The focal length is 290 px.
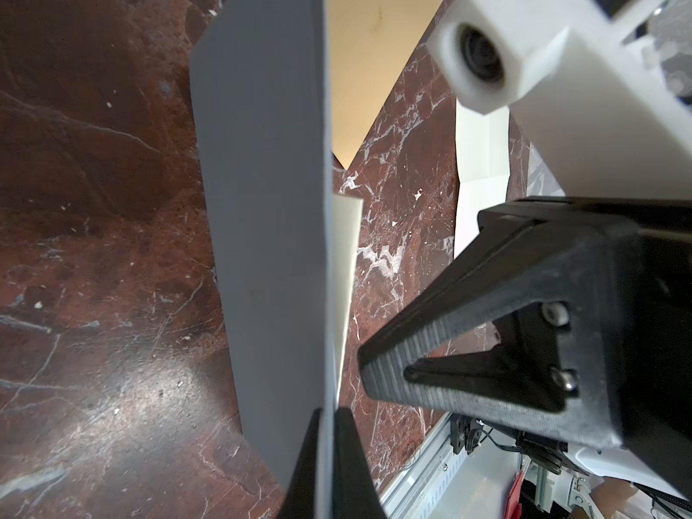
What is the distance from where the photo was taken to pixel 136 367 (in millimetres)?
149

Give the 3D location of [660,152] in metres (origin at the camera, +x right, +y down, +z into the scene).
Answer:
(0.083, -0.027, 0.081)

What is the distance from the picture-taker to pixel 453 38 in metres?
0.091

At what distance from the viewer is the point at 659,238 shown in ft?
0.264

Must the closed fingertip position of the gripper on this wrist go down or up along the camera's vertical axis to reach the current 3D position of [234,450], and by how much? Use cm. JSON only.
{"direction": "down", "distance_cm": 7.3}

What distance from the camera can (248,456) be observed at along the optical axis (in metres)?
0.206

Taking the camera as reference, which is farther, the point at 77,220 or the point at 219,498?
the point at 219,498

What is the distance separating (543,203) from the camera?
0.122 m

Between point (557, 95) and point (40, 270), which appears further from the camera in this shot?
point (40, 270)

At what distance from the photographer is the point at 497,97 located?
0.092 m

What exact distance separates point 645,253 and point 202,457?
0.760ft

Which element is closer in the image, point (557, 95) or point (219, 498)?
point (557, 95)

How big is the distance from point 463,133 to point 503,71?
0.325 m

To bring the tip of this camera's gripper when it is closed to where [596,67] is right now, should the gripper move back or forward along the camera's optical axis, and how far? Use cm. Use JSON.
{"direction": "back", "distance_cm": 2.0}

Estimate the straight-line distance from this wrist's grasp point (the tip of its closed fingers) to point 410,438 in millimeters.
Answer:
335

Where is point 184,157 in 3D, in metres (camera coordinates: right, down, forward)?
(-0.088, -0.052, 0.153)

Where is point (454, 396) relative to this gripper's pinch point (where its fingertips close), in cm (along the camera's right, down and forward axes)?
(4.1, -0.6, 0.7)

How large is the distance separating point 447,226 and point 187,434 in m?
0.337

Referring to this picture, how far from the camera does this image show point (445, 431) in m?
0.448

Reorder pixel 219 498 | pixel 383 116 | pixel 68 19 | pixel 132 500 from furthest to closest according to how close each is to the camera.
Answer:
pixel 383 116 → pixel 219 498 → pixel 132 500 → pixel 68 19

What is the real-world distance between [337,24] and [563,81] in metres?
0.187

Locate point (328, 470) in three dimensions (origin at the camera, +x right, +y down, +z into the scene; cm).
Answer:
(-0.5, 4.9, 7.2)

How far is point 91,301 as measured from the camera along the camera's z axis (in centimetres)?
13.2

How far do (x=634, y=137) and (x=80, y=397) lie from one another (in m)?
0.231

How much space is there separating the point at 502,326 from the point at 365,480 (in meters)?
0.081

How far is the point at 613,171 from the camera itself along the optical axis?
9.6 centimetres

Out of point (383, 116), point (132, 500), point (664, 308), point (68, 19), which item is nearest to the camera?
point (664, 308)
